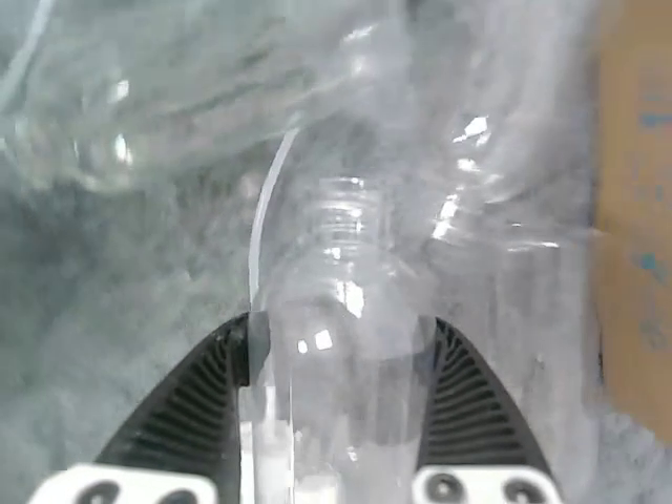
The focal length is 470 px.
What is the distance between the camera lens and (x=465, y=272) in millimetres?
169

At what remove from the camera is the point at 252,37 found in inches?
5.70

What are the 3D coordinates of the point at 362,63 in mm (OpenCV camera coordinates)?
(5, -60, 151)

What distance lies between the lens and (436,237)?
6.52 inches

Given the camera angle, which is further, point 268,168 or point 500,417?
point 268,168

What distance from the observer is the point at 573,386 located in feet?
0.603

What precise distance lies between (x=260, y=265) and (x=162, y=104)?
0.191ft

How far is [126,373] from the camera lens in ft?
0.527

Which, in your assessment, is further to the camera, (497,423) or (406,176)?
(406,176)

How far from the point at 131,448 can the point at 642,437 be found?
0.652 feet

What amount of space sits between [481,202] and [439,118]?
0.107ft

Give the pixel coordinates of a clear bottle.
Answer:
(341, 264)

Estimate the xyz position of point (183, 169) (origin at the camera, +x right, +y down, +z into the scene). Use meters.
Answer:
(-0.051, -0.026, 0.150)

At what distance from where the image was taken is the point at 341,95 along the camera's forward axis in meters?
0.152

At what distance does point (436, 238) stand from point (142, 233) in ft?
0.321

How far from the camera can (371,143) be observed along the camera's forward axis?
0.157 meters

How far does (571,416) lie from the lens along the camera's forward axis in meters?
0.187

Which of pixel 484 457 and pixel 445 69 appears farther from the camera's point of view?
pixel 445 69
